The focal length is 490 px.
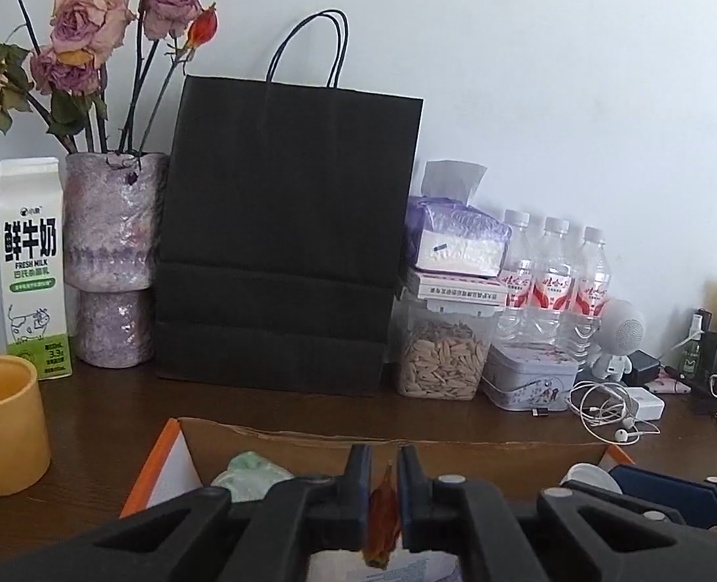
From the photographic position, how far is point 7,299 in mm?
404

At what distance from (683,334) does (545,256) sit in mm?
347

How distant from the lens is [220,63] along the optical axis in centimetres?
54.2

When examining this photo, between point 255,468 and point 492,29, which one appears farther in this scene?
point 492,29

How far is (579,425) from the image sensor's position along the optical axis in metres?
0.522

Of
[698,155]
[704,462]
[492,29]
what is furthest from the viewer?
[698,155]

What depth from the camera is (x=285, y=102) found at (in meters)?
0.477

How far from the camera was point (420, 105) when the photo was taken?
468mm

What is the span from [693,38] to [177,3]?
759mm

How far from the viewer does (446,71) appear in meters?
0.575

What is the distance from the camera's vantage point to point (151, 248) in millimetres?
497

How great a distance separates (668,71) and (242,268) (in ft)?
2.269

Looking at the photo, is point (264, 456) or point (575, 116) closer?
point (264, 456)

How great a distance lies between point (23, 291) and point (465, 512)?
49.3 centimetres

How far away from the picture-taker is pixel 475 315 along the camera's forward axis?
1.690 ft

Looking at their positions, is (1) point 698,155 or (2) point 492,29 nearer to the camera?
(2) point 492,29

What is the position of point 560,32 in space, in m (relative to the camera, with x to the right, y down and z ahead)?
(0.274, -0.369, 0.574)

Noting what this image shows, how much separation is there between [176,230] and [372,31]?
0.338 m

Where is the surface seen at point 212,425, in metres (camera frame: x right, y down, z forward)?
(-0.097, 0.086, 0.302)

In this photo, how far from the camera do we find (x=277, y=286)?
508mm

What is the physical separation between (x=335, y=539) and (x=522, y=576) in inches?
1.64

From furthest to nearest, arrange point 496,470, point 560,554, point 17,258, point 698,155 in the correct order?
point 698,155 → point 17,258 → point 496,470 → point 560,554

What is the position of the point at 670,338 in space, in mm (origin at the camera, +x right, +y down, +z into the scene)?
(530, 71, 710)
